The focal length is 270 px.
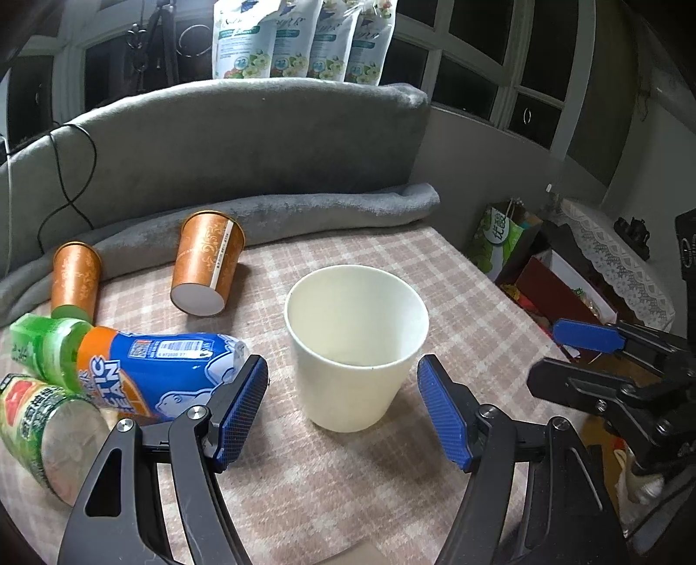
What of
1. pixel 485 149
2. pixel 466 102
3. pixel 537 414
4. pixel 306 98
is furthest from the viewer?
pixel 466 102

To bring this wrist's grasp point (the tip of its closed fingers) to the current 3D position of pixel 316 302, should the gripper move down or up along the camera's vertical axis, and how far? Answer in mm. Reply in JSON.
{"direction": "up", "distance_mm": 27}

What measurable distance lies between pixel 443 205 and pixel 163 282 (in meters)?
0.521

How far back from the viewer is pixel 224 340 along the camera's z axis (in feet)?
0.511

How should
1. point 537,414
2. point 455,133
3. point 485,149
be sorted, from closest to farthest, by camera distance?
1. point 537,414
2. point 455,133
3. point 485,149

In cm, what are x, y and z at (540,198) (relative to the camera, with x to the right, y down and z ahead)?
(68.1, -31.4, 70.5)

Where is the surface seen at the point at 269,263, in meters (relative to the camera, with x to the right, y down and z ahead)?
(-0.084, -0.029, 0.298)

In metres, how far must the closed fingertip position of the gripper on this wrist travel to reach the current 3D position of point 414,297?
0.053

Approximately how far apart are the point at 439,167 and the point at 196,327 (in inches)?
18.20

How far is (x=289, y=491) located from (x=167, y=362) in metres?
0.113

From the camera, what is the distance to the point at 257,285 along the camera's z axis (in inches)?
10.69

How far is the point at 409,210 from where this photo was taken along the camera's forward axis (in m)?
0.374

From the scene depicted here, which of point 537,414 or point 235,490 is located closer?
point 235,490

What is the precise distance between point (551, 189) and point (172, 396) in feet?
3.635

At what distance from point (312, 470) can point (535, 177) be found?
88.7 centimetres

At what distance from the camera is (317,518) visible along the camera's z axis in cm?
12.5

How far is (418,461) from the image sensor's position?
0.526ft

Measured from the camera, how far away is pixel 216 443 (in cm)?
6.4

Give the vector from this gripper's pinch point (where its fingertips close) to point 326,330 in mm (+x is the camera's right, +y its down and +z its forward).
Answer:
(-12, -7, 48)

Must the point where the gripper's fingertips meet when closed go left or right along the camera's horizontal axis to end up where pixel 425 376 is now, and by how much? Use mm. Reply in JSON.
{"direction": "right", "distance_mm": 36}

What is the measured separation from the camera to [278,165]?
0.313 m

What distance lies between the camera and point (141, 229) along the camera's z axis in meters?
0.240

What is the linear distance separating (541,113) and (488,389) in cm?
202.8

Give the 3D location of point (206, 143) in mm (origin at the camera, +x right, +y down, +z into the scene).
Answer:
(-159, -169, 248)

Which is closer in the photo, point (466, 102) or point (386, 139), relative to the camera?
point (386, 139)

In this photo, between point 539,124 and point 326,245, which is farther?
point 539,124

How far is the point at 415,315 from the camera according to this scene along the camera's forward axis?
5.81 inches
